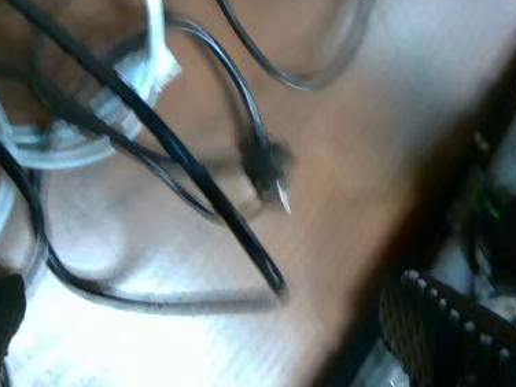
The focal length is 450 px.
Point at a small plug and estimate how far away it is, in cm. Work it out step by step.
Location: (265, 155)
Opposite edges: (265, 201), (267, 141)
Apparent span = √((267 - 265)² + (201 - 141)²) = 60 px
Real span ≈ 2.9 cm
Distance from the camera = focal length · real span / apparent span = 450 · 2.9 / 60 = 21.8 cm
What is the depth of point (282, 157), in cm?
21.7
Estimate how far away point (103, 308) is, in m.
0.171
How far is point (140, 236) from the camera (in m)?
0.178
